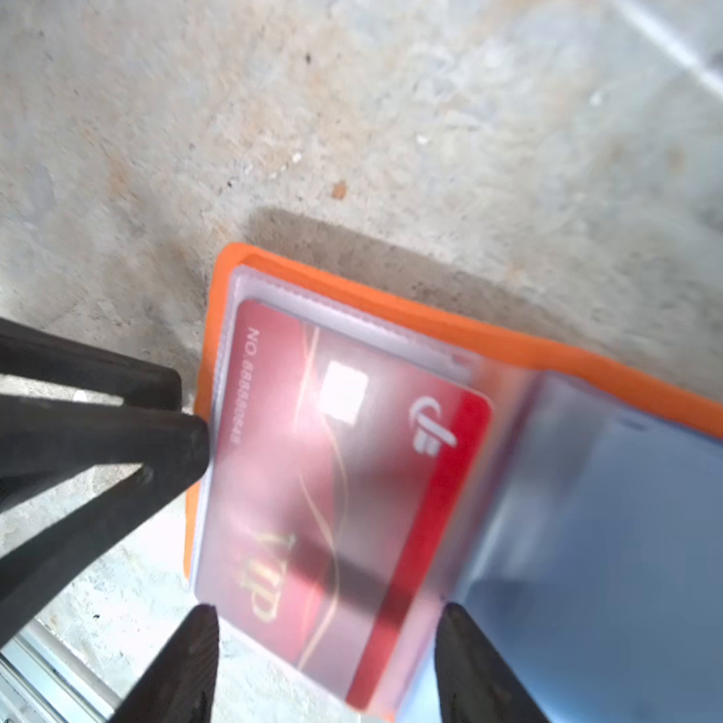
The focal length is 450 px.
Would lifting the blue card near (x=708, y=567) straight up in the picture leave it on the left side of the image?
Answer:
no
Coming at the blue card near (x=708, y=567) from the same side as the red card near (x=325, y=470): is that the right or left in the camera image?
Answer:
left
